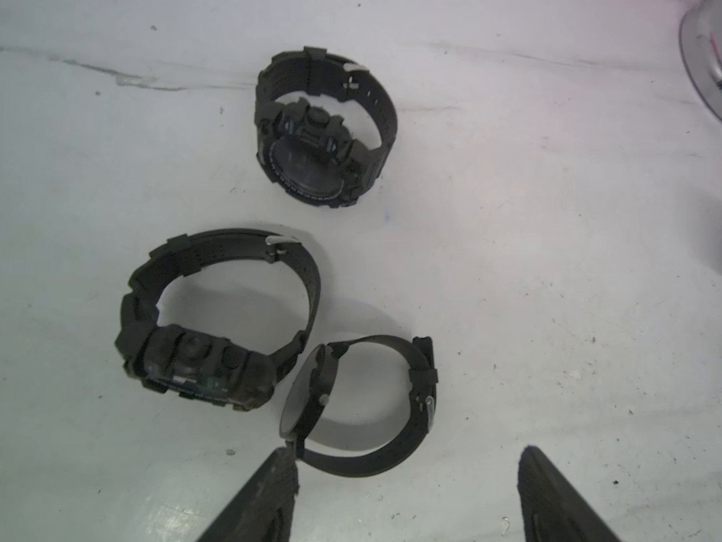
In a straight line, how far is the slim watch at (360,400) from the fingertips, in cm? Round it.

It's 8 centimetres.

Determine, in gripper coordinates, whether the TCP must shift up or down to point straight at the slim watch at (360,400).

Move down.

